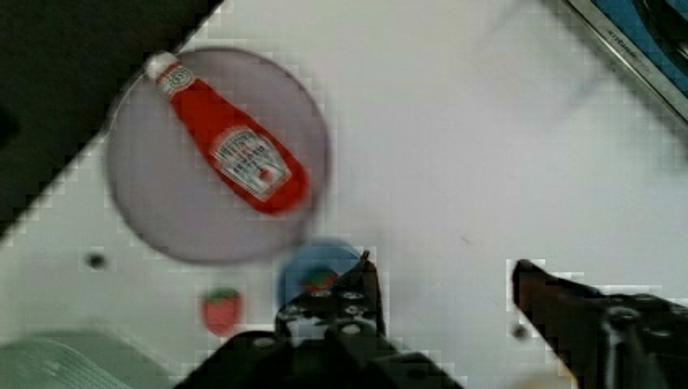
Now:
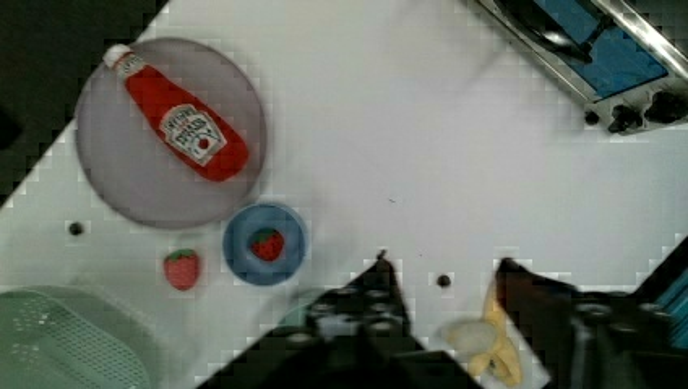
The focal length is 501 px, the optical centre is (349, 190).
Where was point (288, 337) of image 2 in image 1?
on the gripper
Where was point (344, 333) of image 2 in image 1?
on the gripper
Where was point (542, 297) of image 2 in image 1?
on the gripper
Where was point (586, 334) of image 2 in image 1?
on the gripper
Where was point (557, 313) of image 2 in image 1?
on the gripper
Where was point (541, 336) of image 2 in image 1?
on the gripper
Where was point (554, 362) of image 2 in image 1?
on the gripper
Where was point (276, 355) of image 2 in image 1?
on the gripper
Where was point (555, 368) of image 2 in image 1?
on the gripper
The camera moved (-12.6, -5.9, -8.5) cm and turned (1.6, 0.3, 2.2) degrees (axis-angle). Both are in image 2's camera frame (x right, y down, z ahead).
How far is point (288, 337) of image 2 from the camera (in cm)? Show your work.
In image 1: it moves with the camera, so can't triangulate
Estimated depth ≈ 11.1 cm
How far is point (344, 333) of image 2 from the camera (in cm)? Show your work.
In image 1: it moves with the camera, so can't triangulate
Estimated depth ≈ 11.3 cm
